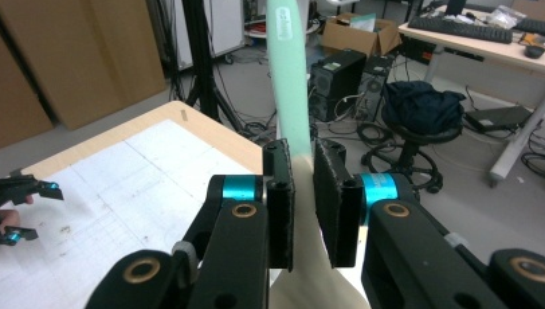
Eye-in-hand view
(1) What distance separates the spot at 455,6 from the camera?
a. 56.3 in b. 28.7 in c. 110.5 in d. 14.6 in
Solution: a.
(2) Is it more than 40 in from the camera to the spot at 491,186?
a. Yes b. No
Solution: a.
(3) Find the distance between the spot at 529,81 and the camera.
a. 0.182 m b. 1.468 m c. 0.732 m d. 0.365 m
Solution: b.
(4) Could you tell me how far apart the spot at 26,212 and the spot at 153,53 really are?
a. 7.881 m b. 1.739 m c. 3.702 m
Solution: b.
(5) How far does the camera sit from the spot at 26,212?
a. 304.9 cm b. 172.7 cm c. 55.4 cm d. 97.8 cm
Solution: c.
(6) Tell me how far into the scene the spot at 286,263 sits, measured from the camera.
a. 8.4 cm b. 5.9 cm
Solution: a.
